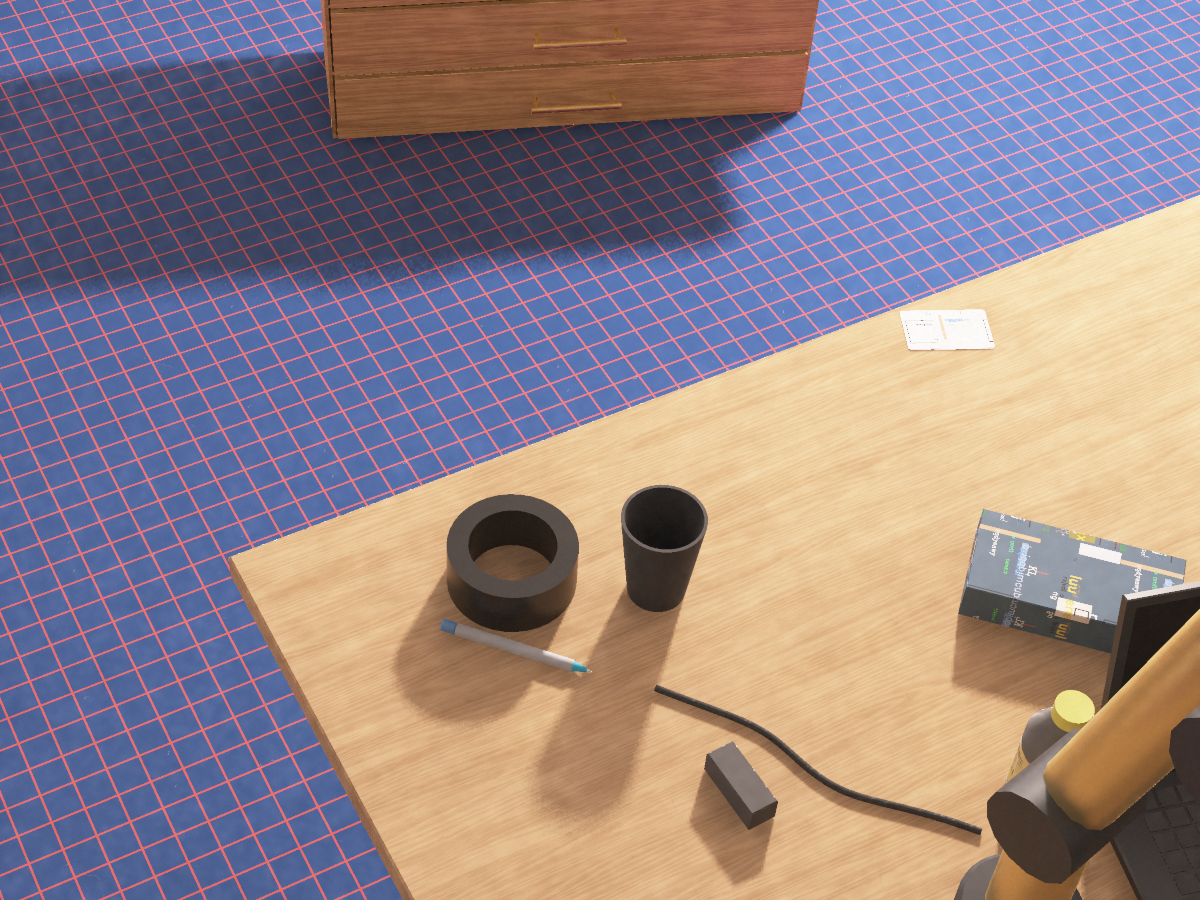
How do the spot at pixel 459,127 and the spot at pixel 1073,884 compare, which is closer to the camera?
Answer:
the spot at pixel 1073,884
In the actual world, the box @ 1057,579 is how far from the spot at pixel 1146,223?
Answer:
0.54 meters
Work out how far the box @ 1057,579 is from the camera's viewpoint.
Answer:
1.72 meters
Which has the larger distance to the camera, the cup @ 665,529 or the spot at pixel 1146,223?
Answer:
the spot at pixel 1146,223
Work out how far the pen @ 512,646 is from the camera's viewpoint.
Answer:
1.68 meters
quick q: the spot at pixel 1095,555 farther from cam than the spot at pixel 735,347?
Answer:
no
what's the real distance the cup @ 665,529 to the pen @ 512,646
Answer:
0.17 meters
